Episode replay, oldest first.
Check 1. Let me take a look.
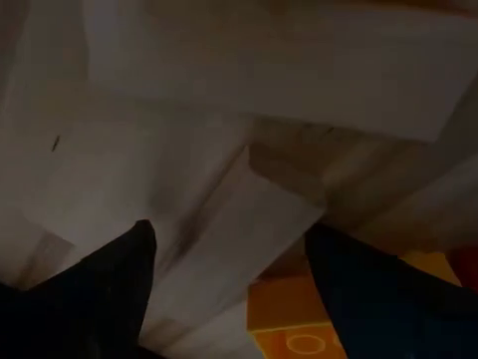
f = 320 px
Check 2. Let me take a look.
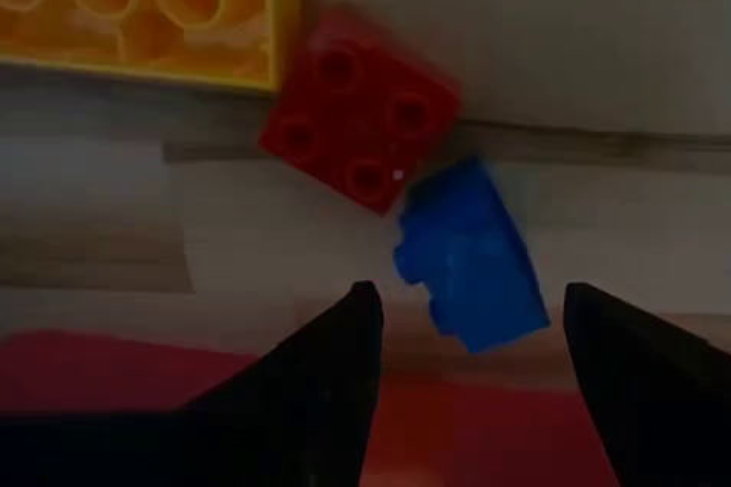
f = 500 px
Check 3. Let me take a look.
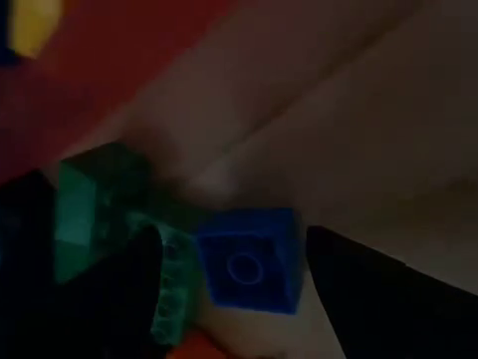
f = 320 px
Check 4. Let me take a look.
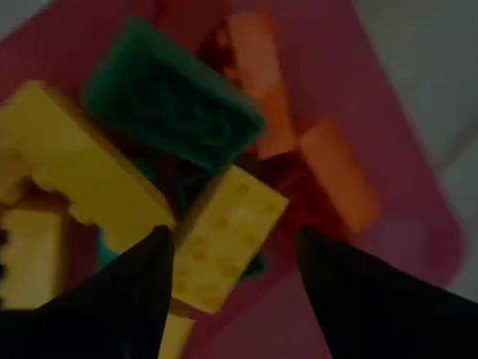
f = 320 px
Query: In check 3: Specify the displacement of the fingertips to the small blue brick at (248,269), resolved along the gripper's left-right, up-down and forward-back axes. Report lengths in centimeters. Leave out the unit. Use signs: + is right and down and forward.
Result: (0.5, 1.6, 0.4)
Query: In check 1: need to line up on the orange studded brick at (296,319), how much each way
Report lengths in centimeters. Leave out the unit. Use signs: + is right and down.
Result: (1.9, 2.3)
